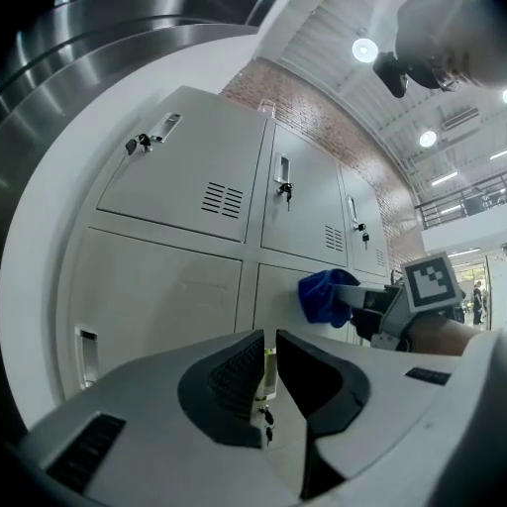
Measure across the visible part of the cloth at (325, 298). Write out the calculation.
True size ≈ 9.6 cm
Edge pixels: (321, 323), (331, 268)
Apparent size = √((331 − 321)² + (323 − 268)²) = 56 px
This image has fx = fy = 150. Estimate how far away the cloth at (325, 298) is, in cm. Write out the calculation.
Distance = focal length × true size ÷ apparent size = 150 × 9.6 ÷ 56 = 25.7 cm
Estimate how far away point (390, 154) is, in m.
3.255
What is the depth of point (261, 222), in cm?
28.3
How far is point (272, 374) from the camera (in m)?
0.228
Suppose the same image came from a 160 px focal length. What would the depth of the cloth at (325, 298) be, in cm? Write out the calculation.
Distance = focal length × true size ÷ apparent size = 160 × 9.6 ÷ 56 = 27.4 cm
